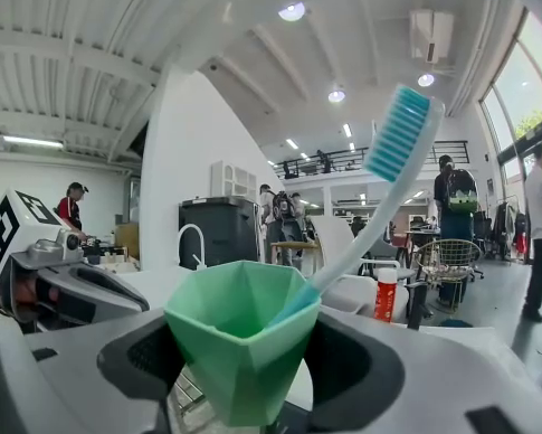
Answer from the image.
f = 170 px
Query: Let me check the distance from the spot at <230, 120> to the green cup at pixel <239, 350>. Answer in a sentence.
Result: I'd say 11.9 feet.
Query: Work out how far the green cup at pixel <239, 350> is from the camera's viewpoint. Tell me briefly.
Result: Estimated at 0.2 feet.
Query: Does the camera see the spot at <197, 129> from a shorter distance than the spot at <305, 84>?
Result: Yes
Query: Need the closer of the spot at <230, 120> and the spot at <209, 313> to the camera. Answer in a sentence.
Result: It looks like the spot at <209, 313> is nearer.
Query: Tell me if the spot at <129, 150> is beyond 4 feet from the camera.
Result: Yes
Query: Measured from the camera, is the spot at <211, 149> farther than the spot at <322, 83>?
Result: No
